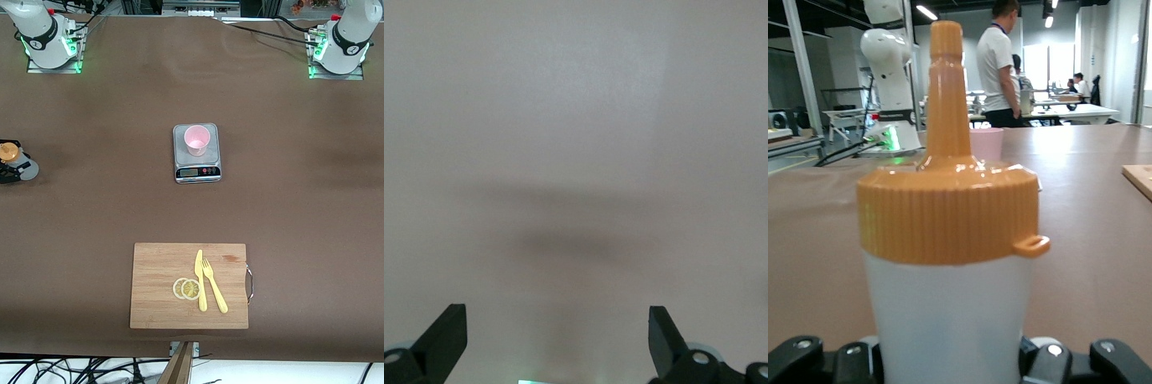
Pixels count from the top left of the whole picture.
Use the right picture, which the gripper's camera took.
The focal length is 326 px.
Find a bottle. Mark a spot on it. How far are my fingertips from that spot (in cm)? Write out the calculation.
Where the fingertips would meet: pixel (966, 321), depth ≈ 16.4 cm
Bottle: pixel (949, 277), depth ≈ 7.6 cm
Ahead = object depth − fingertip depth = 7.6 − 16.4 = -8.8 cm
Right of the fingertips ≈ 0.2 cm
Down from the fingertips ≈ -4.2 cm
Distance = √(ahead² + right² + down²) = √((-8.8)² + 0.2² + (-4.2)²) = 9.8 cm
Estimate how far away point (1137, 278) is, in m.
0.337
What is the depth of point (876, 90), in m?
1.112
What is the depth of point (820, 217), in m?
0.550
